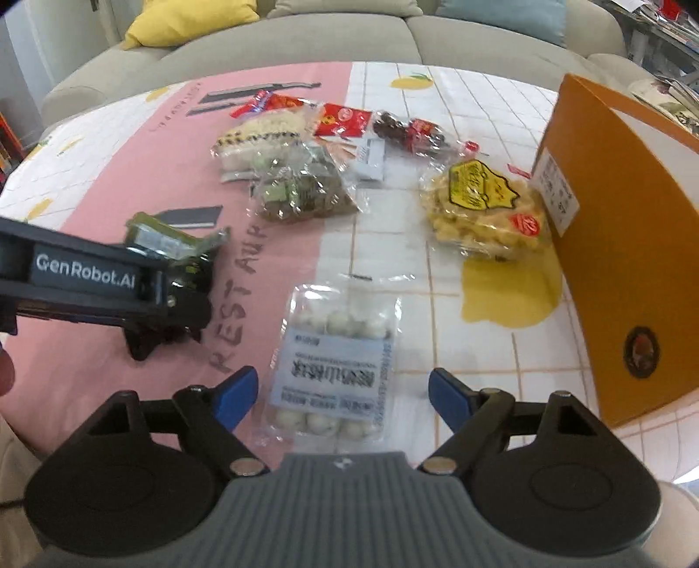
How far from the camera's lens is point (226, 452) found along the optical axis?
0.06m

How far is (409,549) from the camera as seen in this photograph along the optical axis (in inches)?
1.35

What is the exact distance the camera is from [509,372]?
0.537 feet

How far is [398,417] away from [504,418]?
3.45 inches

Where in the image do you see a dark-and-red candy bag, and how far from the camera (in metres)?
(411, 131), 0.256 metres

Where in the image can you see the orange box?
[629, 245]

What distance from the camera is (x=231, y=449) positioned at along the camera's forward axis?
0.06 metres

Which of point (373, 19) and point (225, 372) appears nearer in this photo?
point (225, 372)

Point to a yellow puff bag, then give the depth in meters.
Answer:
[485, 210], 0.190 meters

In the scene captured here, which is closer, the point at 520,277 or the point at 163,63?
the point at 520,277

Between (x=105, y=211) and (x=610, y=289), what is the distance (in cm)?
41.9

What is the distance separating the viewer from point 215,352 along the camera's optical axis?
177 millimetres

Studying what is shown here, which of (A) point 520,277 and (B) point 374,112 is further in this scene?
(B) point 374,112

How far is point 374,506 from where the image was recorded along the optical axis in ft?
0.14

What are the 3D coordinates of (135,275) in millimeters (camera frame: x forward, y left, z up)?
(95, 71, 7)

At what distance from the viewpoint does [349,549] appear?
35 millimetres

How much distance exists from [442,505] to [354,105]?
1.262 feet

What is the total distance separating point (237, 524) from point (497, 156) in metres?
0.33

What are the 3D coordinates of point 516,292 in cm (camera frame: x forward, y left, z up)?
(19.1, -11.1, 0.2)

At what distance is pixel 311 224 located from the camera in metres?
0.23
